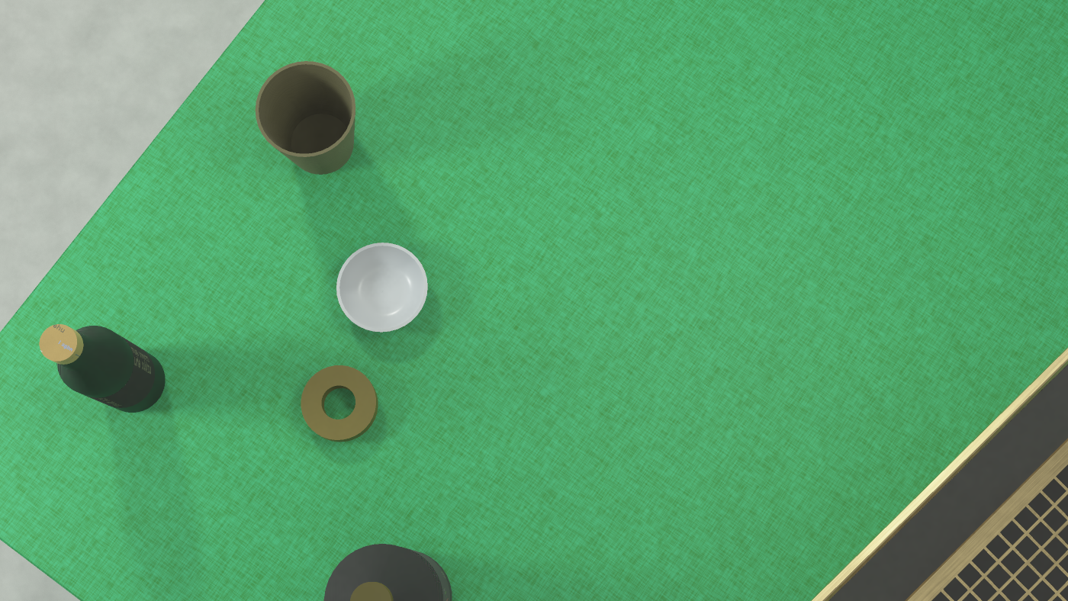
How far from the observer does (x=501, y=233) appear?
56.14 inches

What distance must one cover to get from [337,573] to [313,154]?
39.9 cm

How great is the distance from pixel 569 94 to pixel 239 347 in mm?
405

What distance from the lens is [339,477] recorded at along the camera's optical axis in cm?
138.0

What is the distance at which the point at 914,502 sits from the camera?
1.187m

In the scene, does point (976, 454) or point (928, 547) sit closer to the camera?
point (976, 454)

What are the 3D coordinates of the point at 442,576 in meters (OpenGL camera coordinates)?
(-0.080, -0.241, -1.284)

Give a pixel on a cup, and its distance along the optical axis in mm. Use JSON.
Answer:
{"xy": [308, 116], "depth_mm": 1442}

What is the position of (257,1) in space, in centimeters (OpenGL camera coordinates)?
(-44.7, 48.3, -237.4)

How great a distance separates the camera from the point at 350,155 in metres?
1.438

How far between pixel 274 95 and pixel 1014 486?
774 mm

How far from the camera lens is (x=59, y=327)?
1171mm

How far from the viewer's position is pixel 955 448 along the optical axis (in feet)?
4.560

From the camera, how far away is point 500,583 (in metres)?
1.363

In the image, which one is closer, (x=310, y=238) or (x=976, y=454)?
(x=976, y=454)

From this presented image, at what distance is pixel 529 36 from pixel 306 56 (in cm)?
22.2

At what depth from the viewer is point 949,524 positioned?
1279mm

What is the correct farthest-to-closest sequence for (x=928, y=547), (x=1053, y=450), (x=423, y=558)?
(x=1053, y=450) → (x=928, y=547) → (x=423, y=558)
